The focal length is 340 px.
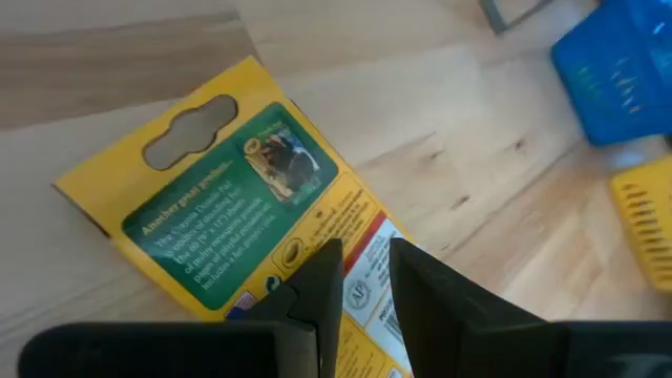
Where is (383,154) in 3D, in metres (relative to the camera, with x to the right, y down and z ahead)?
(0.020, -0.017, 0.151)

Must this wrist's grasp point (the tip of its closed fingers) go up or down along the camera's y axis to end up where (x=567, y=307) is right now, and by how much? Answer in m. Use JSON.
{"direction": "down", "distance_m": 0.047}

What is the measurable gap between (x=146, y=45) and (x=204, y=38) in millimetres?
20

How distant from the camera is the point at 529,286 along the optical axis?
181 mm

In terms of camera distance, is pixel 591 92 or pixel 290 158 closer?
pixel 290 158

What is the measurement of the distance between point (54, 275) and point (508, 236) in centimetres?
19.0

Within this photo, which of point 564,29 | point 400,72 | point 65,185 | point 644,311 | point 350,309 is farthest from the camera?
point 564,29

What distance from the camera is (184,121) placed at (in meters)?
0.098

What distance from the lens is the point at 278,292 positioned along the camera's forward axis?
69mm

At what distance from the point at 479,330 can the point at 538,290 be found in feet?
0.522

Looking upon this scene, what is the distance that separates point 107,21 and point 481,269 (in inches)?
7.01

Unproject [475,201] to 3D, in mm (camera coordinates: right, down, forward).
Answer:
(71, 4, 176)

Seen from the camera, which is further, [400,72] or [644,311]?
[644,311]

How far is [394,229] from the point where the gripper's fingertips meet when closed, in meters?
0.022

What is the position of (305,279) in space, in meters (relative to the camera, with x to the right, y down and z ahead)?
(-0.007, 0.019, 0.075)

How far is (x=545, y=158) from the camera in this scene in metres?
0.229

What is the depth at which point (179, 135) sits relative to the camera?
9.6 cm

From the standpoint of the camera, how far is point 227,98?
0.107 m

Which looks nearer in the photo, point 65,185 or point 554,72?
point 65,185

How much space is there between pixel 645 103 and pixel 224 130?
28.5 centimetres

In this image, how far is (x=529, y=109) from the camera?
0.777 ft

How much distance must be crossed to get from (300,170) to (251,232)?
0.027 metres

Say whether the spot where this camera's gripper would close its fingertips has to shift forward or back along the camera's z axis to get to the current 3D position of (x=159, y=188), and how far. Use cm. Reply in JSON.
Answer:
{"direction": "back", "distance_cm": 2.0}

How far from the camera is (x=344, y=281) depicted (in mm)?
111

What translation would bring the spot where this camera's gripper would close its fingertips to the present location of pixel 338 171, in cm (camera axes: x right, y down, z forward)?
(-1.0, -2.6, 1.2)

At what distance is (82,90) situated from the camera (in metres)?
0.096

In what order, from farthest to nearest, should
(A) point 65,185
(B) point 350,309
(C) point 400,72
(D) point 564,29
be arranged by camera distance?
(D) point 564,29 > (C) point 400,72 > (B) point 350,309 > (A) point 65,185
